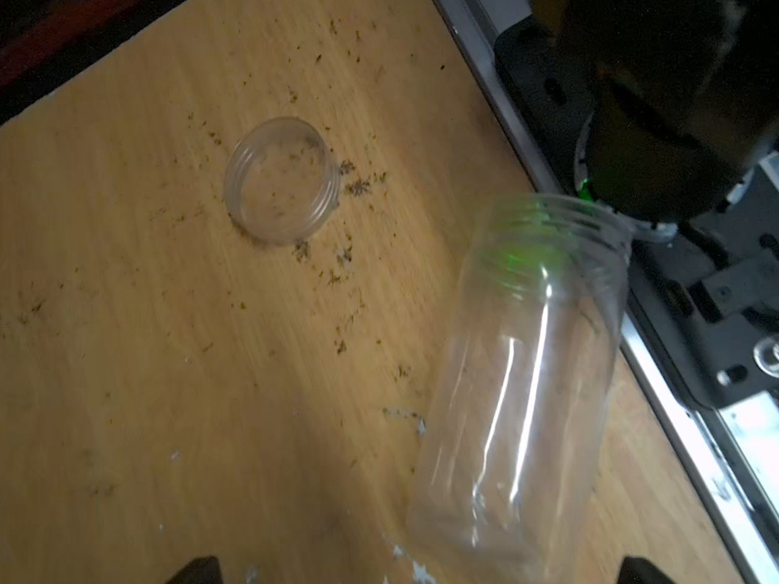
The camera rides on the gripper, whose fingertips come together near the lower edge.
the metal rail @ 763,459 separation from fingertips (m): 0.16
